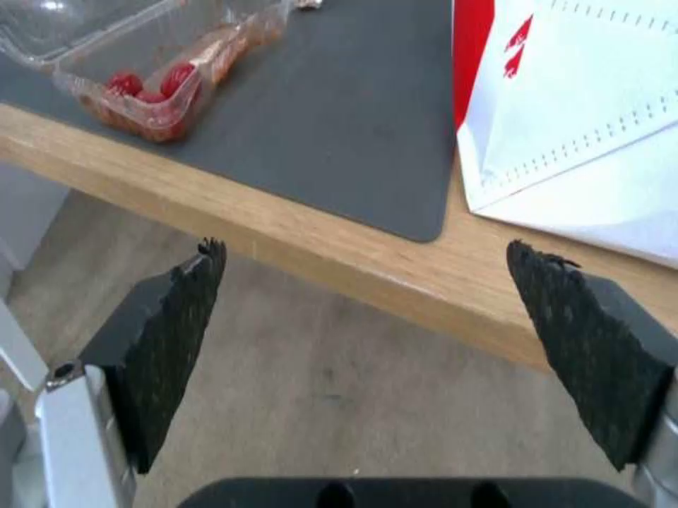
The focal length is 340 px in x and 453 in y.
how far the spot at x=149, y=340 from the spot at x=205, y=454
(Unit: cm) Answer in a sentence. The distance of the spot at x=149, y=340 from the spot at x=205, y=454 is about 92.2cm.
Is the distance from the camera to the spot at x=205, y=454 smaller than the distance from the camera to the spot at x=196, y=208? no
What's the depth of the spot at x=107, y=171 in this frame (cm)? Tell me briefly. The spot at x=107, y=171 lies at roughly 24.0cm from the camera.
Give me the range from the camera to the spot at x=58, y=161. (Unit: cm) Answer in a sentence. The estimated depth of the spot at x=58, y=161 from the camera is 24.8cm.
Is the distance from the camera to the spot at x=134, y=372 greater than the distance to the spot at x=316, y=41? no
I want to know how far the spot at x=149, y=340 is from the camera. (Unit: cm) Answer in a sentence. Relative to the camera, the spot at x=149, y=340 sits at a depth of 7.9cm.
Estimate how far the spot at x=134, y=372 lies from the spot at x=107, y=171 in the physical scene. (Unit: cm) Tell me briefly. Straight-line distance, the spot at x=107, y=171 to the spot at x=134, y=372: 21.5cm.
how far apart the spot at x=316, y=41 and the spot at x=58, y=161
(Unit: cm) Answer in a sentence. The distance of the spot at x=316, y=41 from the spot at x=58, y=161 is about 24.6cm.
